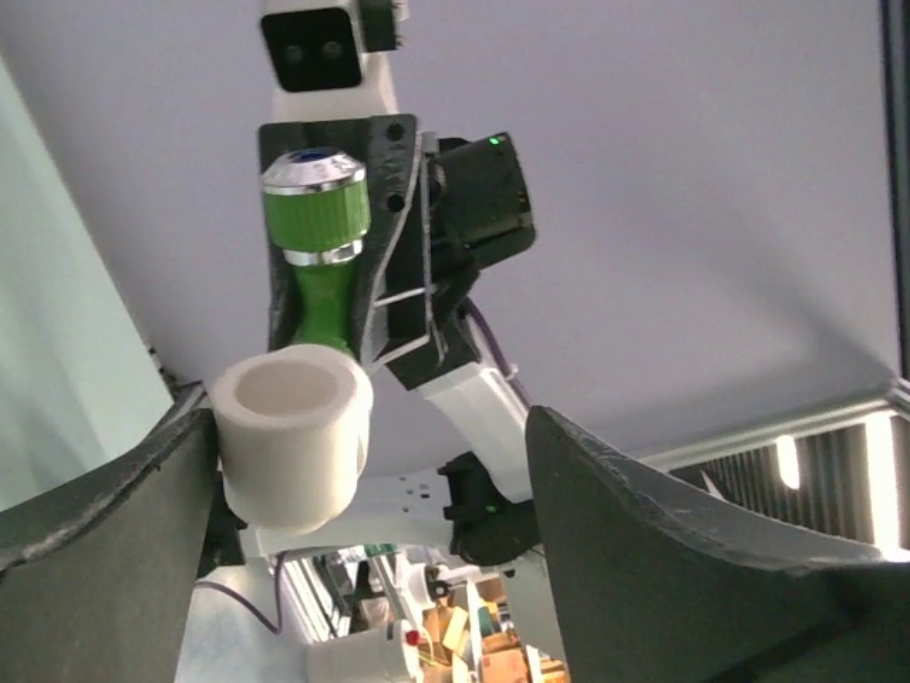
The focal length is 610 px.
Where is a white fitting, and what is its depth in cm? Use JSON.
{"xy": [293, 397], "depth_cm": 14.8}
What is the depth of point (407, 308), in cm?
27.6
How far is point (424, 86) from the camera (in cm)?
72.8
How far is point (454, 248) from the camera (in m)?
0.36
